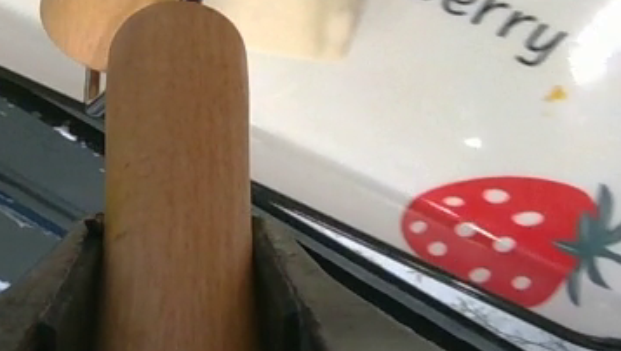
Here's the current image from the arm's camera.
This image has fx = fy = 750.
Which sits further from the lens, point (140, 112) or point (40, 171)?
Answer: That's point (40, 171).
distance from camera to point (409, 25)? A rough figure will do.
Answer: Roughly 0.26 m from the viewpoint.
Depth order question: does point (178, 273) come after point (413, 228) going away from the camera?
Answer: no
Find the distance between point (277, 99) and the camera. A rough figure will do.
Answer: Roughly 0.29 m from the viewpoint.
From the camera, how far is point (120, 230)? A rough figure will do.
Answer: Roughly 0.13 m from the viewpoint.
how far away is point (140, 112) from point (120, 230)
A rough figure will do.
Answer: My estimate is 0.02 m.
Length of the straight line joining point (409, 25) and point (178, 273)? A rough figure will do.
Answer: Around 0.17 m.
